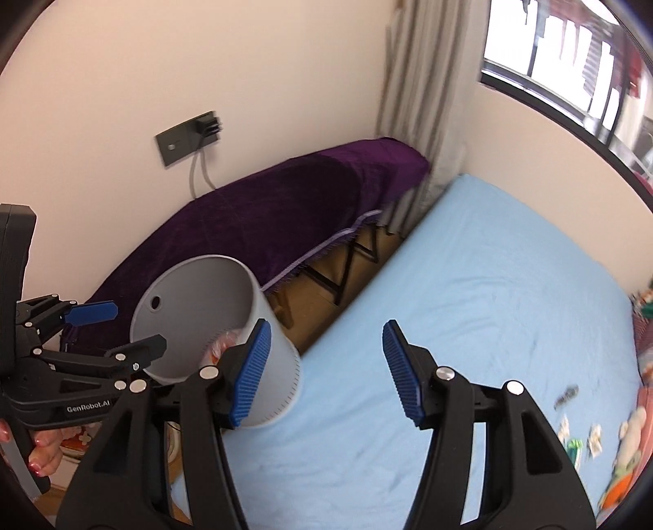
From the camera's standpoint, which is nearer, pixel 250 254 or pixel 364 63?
pixel 250 254

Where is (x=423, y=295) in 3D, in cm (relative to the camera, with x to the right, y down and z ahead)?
(25.8, 8.8, 63.6)

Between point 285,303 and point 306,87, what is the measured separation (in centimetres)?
77.2

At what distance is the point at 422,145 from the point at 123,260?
4.117 ft

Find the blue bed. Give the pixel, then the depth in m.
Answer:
(489,294), 0.637 m

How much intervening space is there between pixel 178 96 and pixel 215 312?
50.5cm

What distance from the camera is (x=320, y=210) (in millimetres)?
651

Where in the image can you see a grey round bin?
[269,315]

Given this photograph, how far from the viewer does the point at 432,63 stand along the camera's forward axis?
2.483 feet

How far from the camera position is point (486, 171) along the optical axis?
1.04 m

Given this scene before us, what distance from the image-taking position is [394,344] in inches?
4.03

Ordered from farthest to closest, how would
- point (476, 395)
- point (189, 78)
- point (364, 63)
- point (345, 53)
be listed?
point (364, 63)
point (345, 53)
point (189, 78)
point (476, 395)

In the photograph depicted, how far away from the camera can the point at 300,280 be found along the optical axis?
1229 mm

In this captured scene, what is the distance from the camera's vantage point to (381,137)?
1157 mm

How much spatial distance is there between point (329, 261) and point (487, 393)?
120.1 cm

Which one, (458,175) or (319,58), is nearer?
(319,58)

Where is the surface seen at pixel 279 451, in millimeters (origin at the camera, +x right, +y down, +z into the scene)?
(-93, 375, 390)

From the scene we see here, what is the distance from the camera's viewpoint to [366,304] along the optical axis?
0.62m

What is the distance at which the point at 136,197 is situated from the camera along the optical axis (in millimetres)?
465

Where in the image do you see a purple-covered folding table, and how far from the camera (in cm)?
[286, 196], 62.8 cm
